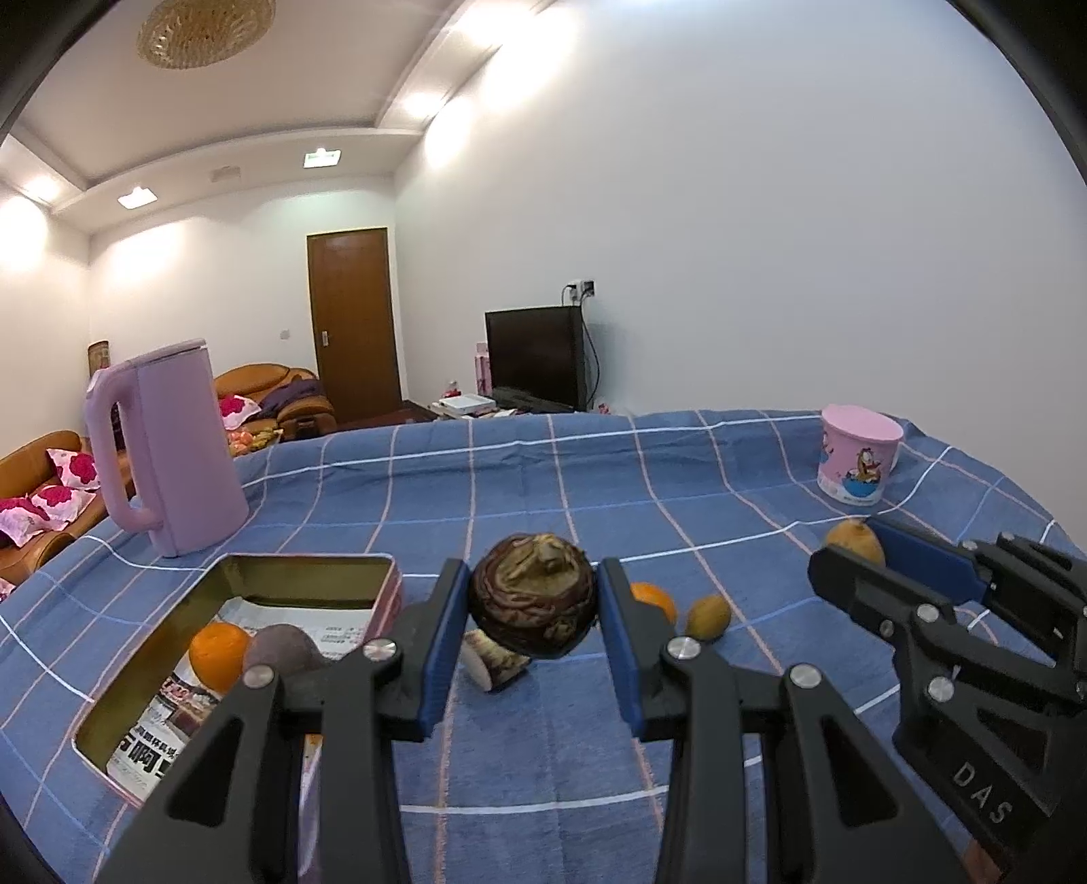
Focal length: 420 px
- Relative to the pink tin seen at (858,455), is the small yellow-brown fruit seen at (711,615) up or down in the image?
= down
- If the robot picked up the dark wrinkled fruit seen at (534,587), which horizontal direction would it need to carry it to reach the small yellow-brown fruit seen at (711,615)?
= right
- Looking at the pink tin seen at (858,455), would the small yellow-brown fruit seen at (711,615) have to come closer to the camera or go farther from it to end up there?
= farther
